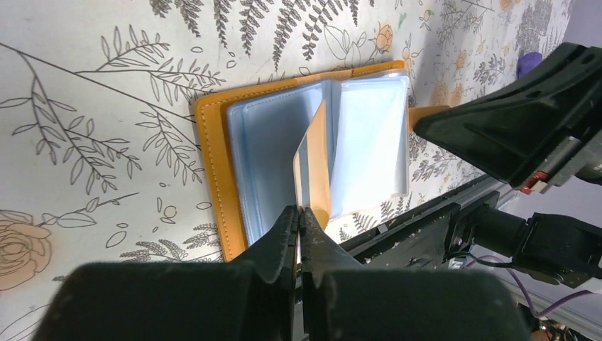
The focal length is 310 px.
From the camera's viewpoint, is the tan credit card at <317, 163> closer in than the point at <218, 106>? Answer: nope
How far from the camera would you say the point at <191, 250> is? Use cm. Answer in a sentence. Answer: Along the camera's viewing axis, the point at <191, 250> is 15.2 centimetres out.
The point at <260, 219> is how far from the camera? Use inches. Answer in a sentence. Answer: From the viewpoint of this photo, the point at <260, 219> is 6.4 inches away.
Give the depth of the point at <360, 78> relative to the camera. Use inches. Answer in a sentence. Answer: Along the camera's viewing axis, the point at <360, 78> is 7.5 inches out.
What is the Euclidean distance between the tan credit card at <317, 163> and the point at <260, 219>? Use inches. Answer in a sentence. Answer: The straight-line distance between the tan credit card at <317, 163> and the point at <260, 219> is 1.7 inches.
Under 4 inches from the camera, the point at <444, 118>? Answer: nope
